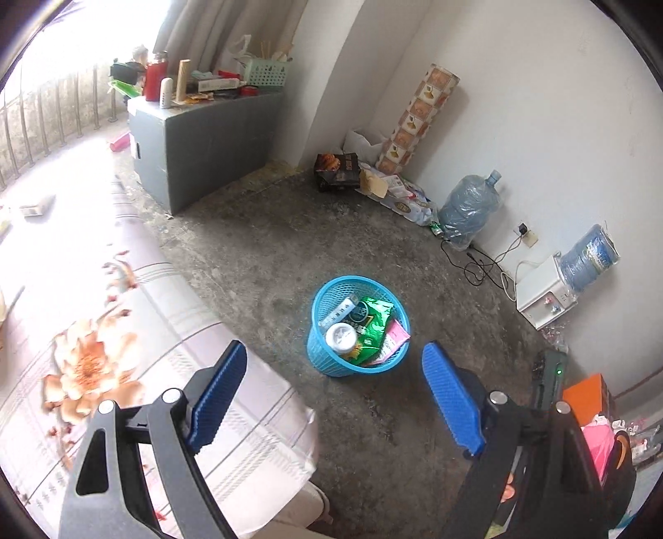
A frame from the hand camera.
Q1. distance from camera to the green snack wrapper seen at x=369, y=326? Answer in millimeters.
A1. 653 mm

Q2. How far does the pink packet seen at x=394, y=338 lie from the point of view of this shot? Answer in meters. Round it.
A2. 0.62 m

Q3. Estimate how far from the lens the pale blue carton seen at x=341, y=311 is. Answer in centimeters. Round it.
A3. 62 cm

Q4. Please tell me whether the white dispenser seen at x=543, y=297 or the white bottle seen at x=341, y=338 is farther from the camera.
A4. the white dispenser

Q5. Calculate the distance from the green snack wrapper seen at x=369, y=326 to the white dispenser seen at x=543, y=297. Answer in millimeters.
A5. 1232 mm

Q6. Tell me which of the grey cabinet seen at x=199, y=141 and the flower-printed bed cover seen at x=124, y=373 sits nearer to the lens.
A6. the flower-printed bed cover

